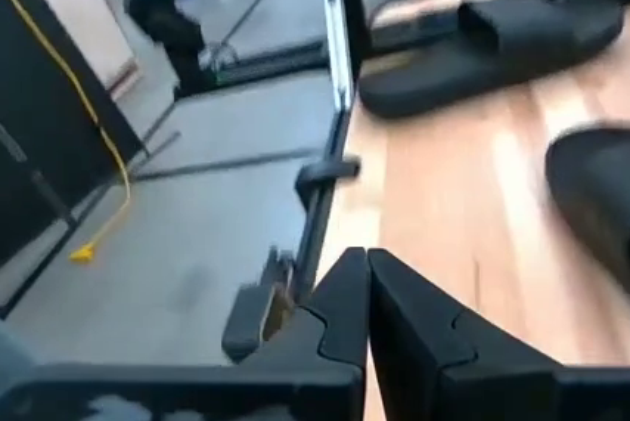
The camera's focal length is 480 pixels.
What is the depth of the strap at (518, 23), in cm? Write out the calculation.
Real size ≈ 10.9 cm
Edge pixels: (460, 27), (572, 20)
Size in pixels = √((572 - 460)² + (27 - 20)²) = 112 px
Distance from the camera = focal length × real size / size in pixels = 480 × 10.9 / 112 = 46.7 cm
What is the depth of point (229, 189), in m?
2.082
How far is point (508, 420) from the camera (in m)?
0.042
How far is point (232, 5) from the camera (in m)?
3.999
